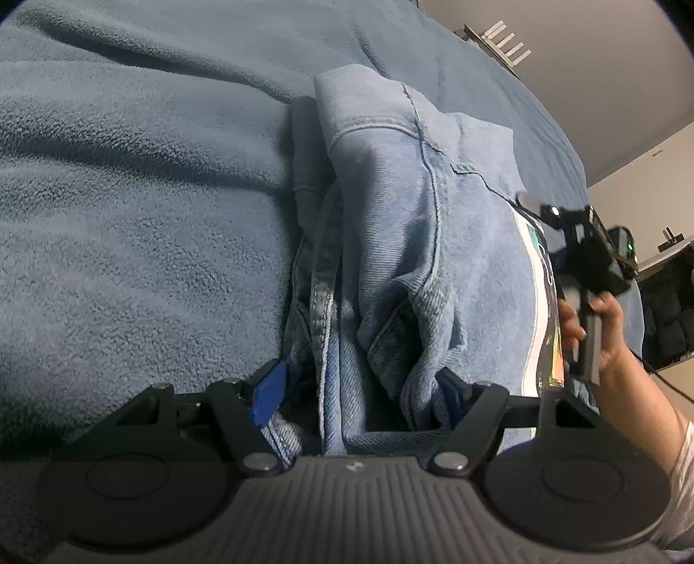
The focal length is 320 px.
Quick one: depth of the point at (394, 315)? Approximately 5.8 inches
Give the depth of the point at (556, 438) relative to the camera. Approximately 2.5 inches
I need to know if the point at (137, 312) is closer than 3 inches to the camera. No
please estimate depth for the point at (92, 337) Approximately 3.9 inches
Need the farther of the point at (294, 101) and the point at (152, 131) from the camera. The point at (294, 101)
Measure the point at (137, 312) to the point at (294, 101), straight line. Approximately 7.6 inches
